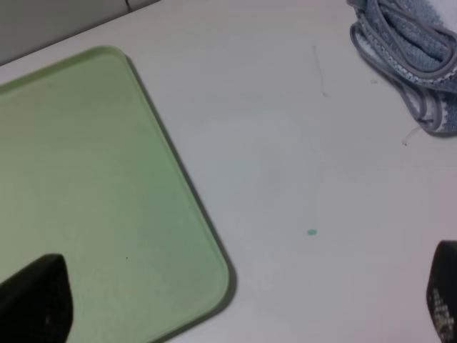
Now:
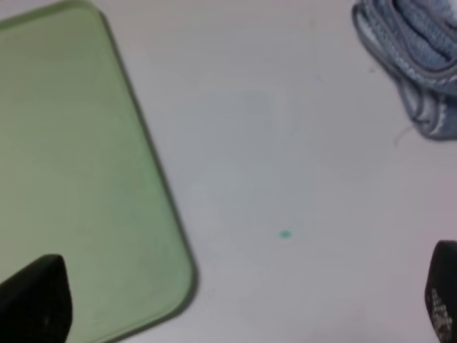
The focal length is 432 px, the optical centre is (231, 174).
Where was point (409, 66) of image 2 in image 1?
[407, 71]
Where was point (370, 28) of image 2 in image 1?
[369, 45]
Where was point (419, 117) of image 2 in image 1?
[423, 117]
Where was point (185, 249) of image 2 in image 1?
[219, 254]
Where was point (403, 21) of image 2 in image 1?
[397, 34]
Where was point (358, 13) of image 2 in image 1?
[357, 33]
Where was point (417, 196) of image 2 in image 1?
[430, 189]
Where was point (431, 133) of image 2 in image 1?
[437, 130]
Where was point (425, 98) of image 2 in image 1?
[427, 99]
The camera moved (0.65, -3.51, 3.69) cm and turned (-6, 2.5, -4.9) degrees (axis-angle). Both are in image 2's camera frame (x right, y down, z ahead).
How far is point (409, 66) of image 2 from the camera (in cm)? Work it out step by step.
In image 1: (407, 71)
Lens distortion: small
Without the rotation = (407, 71) rotated by (6, -2.5, 4.9) degrees = (400, 39)
Disparity in y = 39 - 66 = -27 px
Pixels from centre = 39 - 174 = -135 px
Depth = (focal length * move down - pixels from centre * move ahead) / disparity = (432 * (-3.51) - (-135) * 3.69) / (-27) = (-1516.32 - (-498.15)) / (-27) = -1018.17 / (-27) = 37.7 cm
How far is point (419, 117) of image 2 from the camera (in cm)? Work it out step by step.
In image 1: (423, 117)
Lens distortion: small
Without the rotation = (423, 117) rotated by (6, -2.5, 4.9) degrees = (410, 88)
Disparity in y = 88 - 117 = -29 px
Pixels from centre = 88 - 174 = -86 px
Depth = (focal length * move down - pixels from centre * move ahead) / disparity = (432 * (-3.51) - (-86) * 3.69) / (-29) = (-1516.32 - (-317.34)) / (-29) = -1198.98 / (-29) = 41.3 cm
